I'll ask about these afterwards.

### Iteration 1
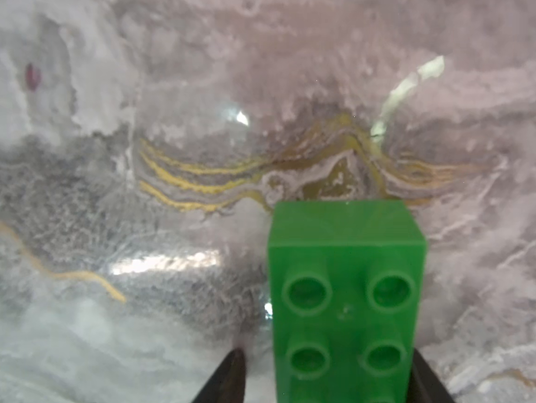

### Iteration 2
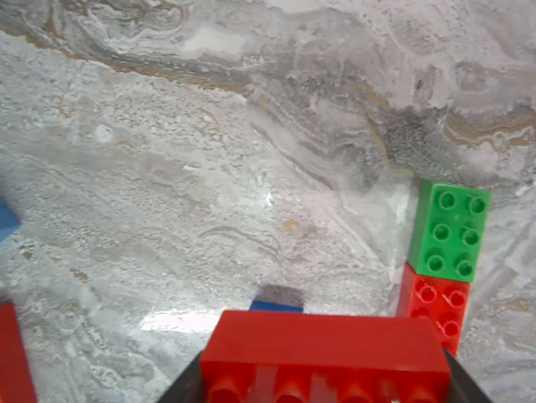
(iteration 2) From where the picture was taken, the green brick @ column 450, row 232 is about 5.9 inches away.
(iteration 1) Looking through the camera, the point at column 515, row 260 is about 3.0 inches away.
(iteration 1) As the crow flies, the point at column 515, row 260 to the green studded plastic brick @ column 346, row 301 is 2.1 inches.
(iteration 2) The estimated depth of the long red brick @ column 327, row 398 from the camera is 3.0 inches.
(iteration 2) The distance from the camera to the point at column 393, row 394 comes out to 2.9 inches.
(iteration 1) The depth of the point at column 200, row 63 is 2.7 inches.
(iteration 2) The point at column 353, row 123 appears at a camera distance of 6.9 inches.
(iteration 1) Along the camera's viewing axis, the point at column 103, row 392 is 4.4 inches out.
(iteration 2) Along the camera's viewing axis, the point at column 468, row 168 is 6.5 inches out.
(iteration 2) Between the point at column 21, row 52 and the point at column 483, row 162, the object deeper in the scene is the point at column 21, row 52.
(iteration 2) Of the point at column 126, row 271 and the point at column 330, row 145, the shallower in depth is the point at column 330, row 145.
